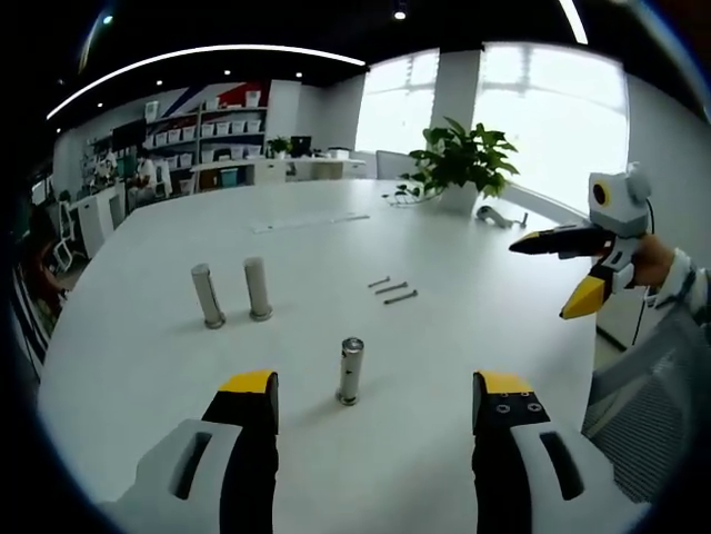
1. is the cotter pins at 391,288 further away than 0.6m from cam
no
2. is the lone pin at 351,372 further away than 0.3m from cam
no
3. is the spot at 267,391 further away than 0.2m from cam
no
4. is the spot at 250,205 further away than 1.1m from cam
no
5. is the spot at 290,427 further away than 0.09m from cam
yes
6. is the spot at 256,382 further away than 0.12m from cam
no
